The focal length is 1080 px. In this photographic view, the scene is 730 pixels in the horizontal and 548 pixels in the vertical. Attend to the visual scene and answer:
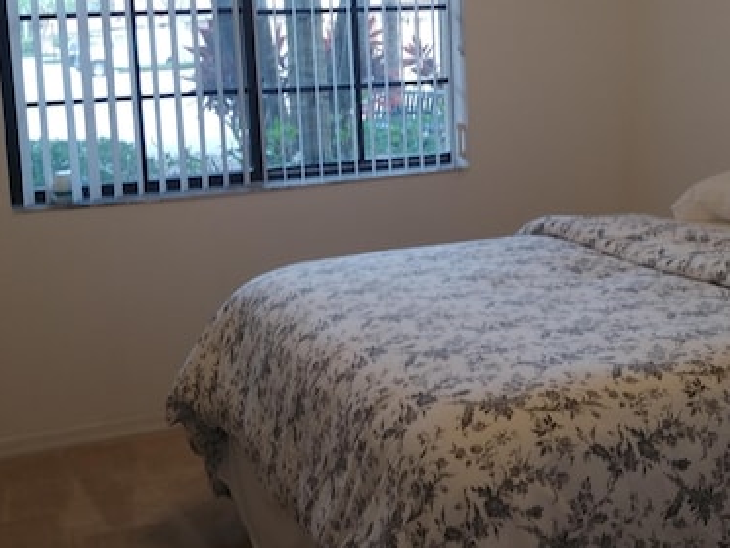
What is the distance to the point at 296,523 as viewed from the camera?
2.34m

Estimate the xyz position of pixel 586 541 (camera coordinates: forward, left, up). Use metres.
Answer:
(1.68, -0.34, -0.41)

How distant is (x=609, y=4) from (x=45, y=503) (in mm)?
2674

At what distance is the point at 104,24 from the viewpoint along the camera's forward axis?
3.46m

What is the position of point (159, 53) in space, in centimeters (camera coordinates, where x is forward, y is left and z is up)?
(355, 68, 73)

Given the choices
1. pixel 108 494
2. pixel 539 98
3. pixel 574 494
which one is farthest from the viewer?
pixel 539 98

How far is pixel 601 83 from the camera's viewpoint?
4.14 metres

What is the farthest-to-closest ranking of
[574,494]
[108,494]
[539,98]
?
[539,98] → [108,494] → [574,494]

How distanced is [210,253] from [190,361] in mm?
996

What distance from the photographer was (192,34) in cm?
358

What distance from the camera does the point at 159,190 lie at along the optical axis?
3664mm

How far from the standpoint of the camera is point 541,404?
1.75 meters

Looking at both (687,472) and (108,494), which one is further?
(108,494)

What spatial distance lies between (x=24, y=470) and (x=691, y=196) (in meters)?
2.24

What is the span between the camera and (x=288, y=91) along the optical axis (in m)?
3.75

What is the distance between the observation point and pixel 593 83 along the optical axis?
4122 mm

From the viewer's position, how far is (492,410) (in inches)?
68.6

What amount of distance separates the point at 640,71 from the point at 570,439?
277 cm

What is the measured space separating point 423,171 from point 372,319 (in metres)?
1.79

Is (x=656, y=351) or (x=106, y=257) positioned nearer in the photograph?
(x=656, y=351)

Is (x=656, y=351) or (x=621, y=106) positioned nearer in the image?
(x=656, y=351)

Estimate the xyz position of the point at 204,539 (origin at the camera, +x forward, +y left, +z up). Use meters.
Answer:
(2.94, 0.43, -0.70)

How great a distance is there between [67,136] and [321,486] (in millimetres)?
1915
